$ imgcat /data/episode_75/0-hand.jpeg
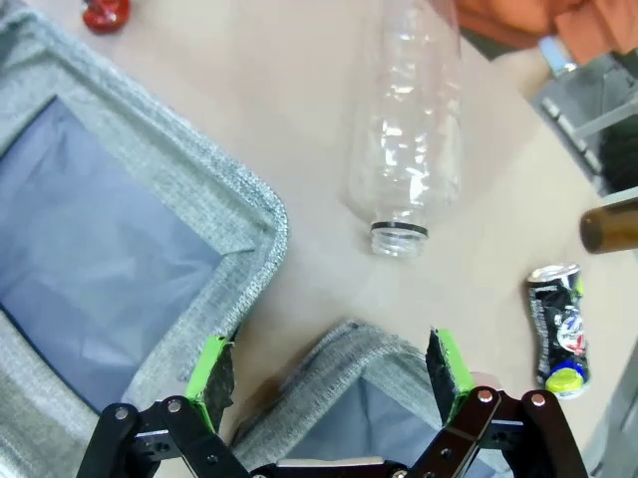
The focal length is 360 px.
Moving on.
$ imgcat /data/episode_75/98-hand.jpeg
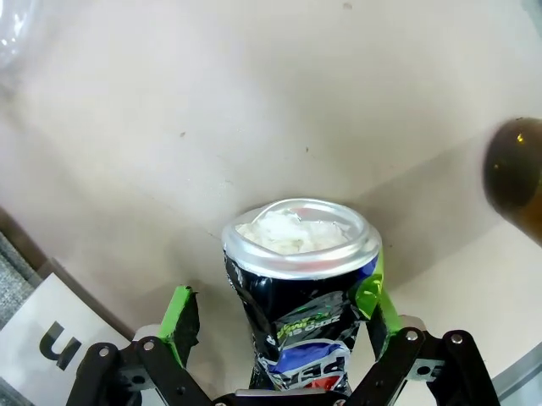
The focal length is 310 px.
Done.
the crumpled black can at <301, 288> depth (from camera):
9.2cm
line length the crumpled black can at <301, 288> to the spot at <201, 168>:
6.9cm
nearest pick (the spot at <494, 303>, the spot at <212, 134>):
The spot at <212, 134>
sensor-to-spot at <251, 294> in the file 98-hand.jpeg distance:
9.7cm
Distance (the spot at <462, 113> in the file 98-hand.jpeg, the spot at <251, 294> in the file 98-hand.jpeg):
11.9cm
